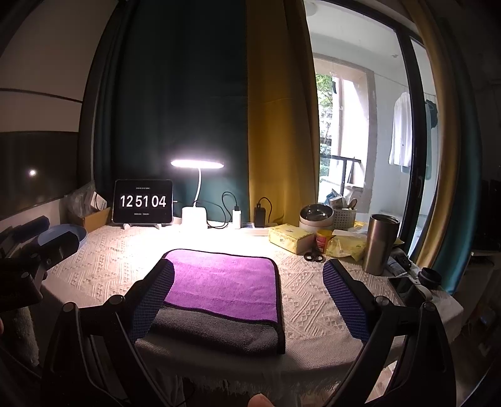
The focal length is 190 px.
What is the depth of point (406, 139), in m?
1.323
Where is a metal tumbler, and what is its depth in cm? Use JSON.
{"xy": [383, 226], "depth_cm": 38.8}
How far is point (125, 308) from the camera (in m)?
0.062
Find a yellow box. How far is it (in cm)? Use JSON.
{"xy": [287, 236], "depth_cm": 57.1}
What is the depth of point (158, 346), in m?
0.210
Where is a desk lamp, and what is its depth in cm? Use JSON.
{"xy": [193, 216], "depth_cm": 69.9}
